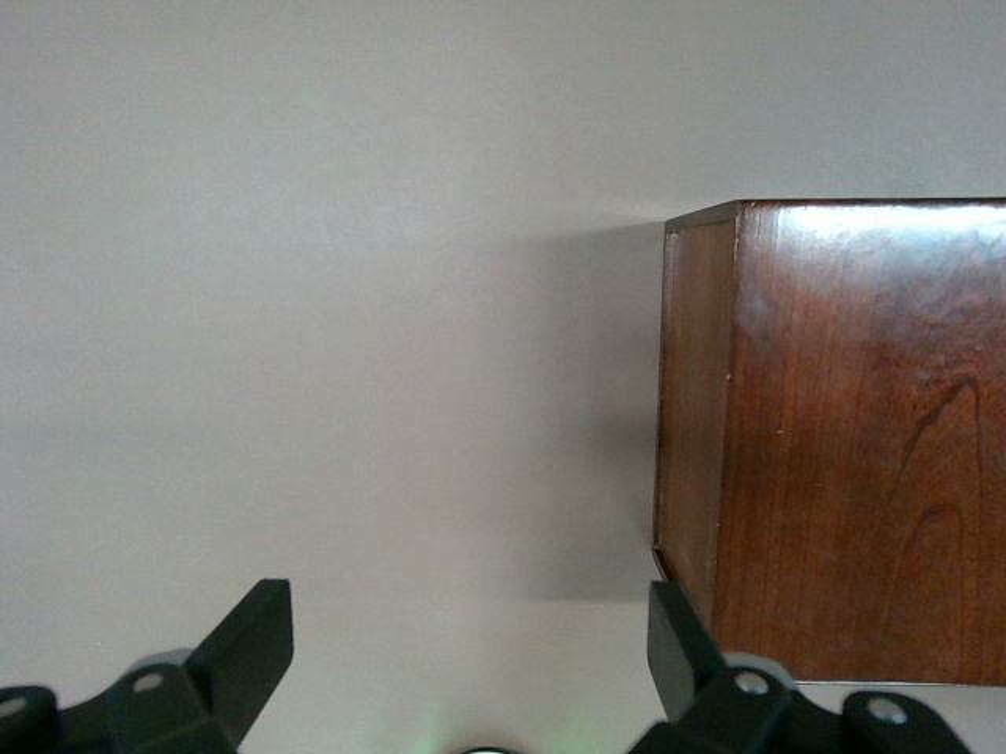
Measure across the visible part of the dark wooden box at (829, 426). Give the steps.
Physical size ≈ 33.7 cm
Edges: (829, 201), (829, 677)
Size in the image = 677 − 201 = 476 px
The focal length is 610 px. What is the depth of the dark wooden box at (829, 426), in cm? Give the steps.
Depth = focal length × physical size / size in the image = 610 × 33.7 / 476 = 43.2 cm
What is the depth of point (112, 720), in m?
0.100
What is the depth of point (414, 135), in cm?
58.2
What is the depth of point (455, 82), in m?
0.572
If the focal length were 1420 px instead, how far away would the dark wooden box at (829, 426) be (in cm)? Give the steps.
Depth = focal length × physical size / size in the image = 1420 × 33.7 / 476 = 100.5 cm
